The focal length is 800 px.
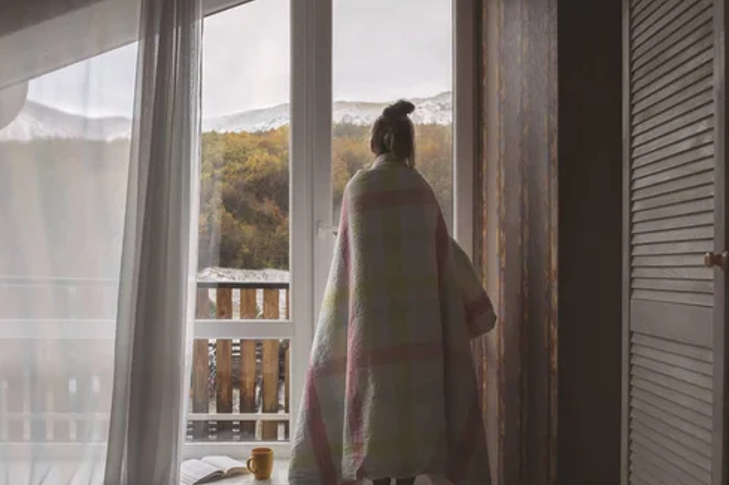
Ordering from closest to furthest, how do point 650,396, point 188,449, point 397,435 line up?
point 650,396
point 397,435
point 188,449

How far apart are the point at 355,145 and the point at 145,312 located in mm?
1008

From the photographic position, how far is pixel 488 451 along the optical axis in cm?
272

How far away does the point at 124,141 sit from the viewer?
8.66 feet

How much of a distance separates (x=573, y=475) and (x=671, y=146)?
0.96 meters

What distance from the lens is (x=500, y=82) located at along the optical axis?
2700 mm

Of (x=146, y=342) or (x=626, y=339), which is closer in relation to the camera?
(x=626, y=339)

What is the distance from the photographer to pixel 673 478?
157 cm

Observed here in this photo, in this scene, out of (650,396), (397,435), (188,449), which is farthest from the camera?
(188,449)

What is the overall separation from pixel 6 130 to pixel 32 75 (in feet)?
0.65

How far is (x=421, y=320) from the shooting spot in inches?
96.7

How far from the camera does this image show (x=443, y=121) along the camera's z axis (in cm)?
306

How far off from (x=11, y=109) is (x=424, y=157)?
57.1 inches

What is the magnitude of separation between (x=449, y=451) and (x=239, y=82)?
1518mm

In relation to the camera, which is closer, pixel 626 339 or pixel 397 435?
pixel 626 339

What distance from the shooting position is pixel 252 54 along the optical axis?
2986mm

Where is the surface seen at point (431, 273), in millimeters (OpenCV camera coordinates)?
(207, 97, 2485)

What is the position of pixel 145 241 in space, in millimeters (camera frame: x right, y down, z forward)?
(-707, -5, 2569)

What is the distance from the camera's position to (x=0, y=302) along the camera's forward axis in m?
2.58

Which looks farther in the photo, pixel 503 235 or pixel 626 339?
pixel 503 235

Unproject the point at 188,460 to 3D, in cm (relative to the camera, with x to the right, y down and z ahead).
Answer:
(-63, 78, 286)

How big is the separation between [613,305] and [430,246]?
0.61 m

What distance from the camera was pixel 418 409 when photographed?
2.39m
